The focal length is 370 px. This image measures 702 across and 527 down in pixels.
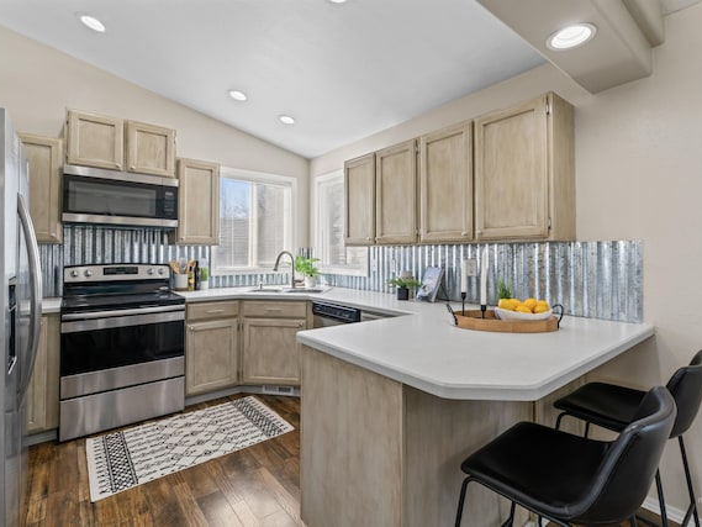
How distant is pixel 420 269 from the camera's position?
310 cm

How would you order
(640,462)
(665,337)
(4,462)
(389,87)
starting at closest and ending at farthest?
(640,462), (4,462), (665,337), (389,87)

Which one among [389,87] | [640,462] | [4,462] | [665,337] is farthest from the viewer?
[389,87]

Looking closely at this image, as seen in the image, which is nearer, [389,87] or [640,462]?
[640,462]

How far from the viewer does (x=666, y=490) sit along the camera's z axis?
5.91 ft

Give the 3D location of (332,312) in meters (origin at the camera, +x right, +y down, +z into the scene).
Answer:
(-0.15, 0.40, 2.98)

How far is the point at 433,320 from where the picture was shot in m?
2.06

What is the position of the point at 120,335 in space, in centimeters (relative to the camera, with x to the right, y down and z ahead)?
(-167, 52, 272)

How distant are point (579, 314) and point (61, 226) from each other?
3.62 meters

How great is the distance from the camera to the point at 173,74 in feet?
10.1

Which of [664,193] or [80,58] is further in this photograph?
[80,58]

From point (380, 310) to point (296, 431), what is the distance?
106 centimetres

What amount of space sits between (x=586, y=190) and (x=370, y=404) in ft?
5.76

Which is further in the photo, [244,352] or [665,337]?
[244,352]

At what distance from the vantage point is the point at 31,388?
8.05 feet

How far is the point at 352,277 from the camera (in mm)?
3880

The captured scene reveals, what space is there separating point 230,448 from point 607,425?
84.3 inches

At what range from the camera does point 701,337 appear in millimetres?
1667

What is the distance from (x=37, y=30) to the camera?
2.82 m

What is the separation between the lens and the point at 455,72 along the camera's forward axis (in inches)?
94.7

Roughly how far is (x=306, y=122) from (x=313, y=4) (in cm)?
149

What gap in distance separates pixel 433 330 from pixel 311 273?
233cm

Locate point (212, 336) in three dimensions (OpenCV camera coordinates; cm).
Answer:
(-118, 63, 318)
